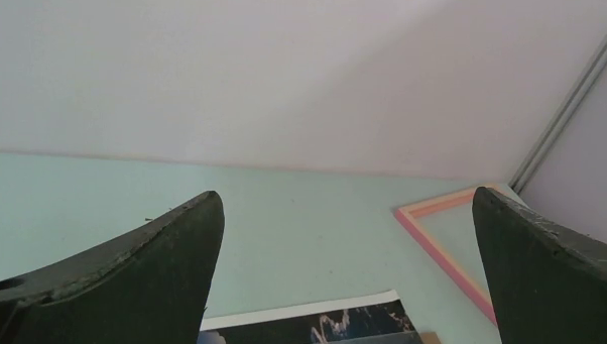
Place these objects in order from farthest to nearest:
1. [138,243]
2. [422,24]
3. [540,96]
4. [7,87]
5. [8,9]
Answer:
[540,96], [422,24], [7,87], [8,9], [138,243]

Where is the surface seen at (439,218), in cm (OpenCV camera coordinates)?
(27.4, 9.3, 85.5)

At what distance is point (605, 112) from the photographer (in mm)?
868

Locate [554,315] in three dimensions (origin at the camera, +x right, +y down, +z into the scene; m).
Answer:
(0.052, 0.030, 0.086)

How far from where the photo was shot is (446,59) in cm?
76.6

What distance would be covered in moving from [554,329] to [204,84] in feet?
2.153

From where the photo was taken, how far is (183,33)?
2.057ft

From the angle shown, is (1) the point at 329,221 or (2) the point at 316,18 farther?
(1) the point at 329,221

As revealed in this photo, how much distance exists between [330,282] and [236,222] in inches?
6.83

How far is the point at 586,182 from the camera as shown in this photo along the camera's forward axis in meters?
0.908

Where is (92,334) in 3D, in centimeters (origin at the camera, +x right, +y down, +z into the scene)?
(-3.6, 2.8, 8.1)

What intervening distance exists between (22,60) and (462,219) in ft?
2.587

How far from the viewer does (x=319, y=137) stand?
0.813 meters

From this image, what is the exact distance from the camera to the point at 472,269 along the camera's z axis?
0.762 metres

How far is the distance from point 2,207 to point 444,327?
630mm

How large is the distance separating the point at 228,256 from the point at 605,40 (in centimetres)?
87.0

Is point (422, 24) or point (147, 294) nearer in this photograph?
point (147, 294)

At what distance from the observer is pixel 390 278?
0.691 meters

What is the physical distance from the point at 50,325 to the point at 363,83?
0.724 metres

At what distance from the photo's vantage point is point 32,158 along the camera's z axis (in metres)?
0.690

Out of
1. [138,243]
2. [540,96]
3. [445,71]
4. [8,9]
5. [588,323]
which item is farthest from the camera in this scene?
[540,96]

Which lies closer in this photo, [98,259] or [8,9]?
[98,259]

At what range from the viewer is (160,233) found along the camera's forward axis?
107mm
